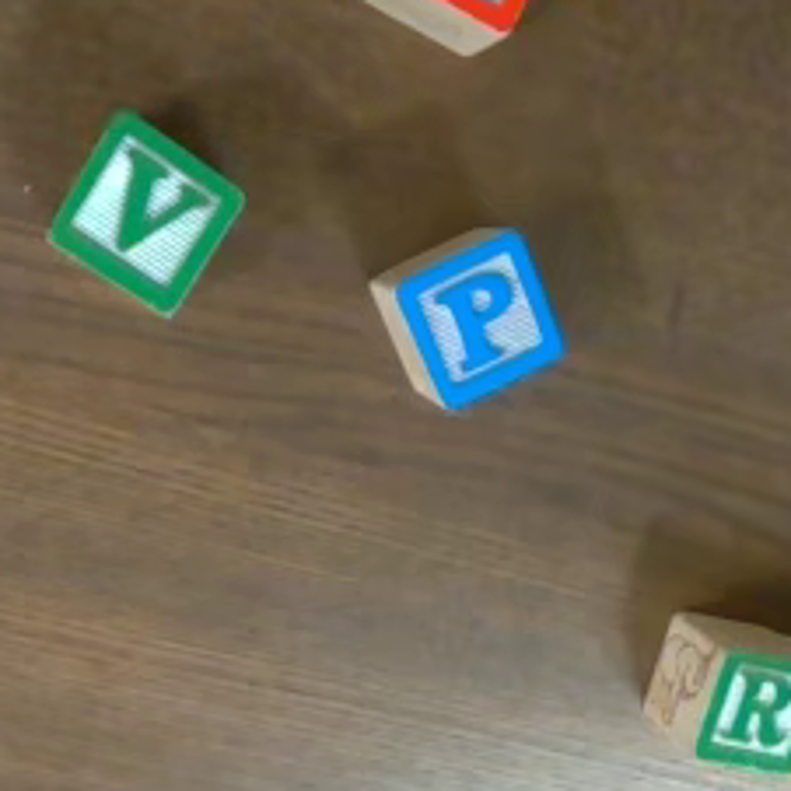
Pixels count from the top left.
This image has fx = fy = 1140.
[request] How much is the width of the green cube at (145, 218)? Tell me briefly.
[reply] Something like 3.1 cm.
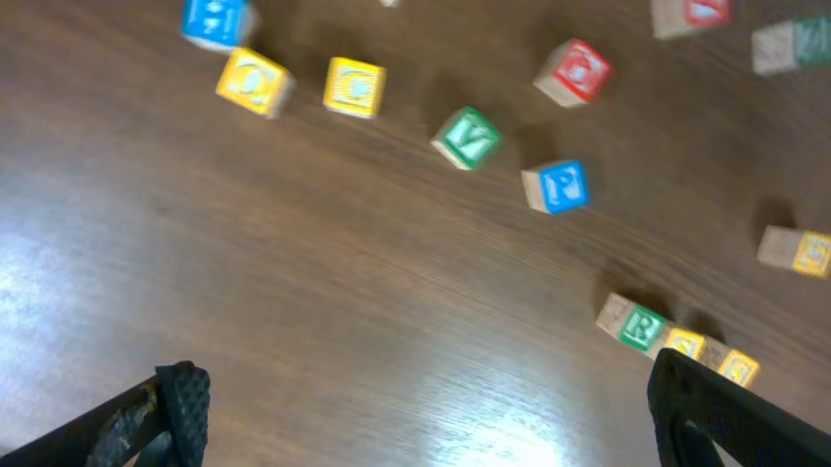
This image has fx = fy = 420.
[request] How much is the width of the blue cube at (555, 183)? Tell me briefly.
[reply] Something like 3.9 cm.
